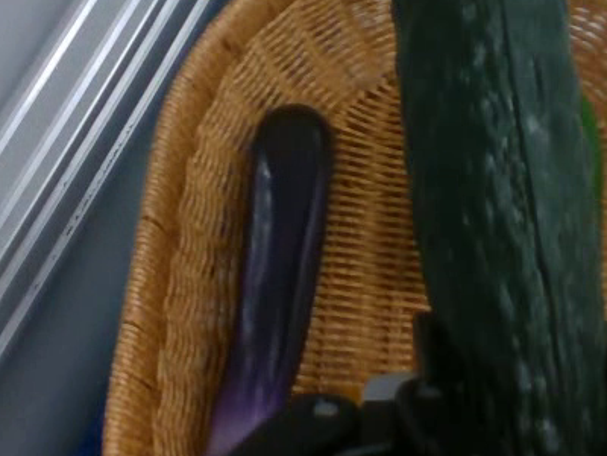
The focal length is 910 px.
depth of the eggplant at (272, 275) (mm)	404
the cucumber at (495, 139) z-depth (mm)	138
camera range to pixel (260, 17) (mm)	445
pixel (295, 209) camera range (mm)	412
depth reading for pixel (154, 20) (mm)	484
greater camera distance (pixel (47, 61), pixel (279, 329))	pixel (47, 61)
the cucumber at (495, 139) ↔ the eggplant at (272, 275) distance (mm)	271
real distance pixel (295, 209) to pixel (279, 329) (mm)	54
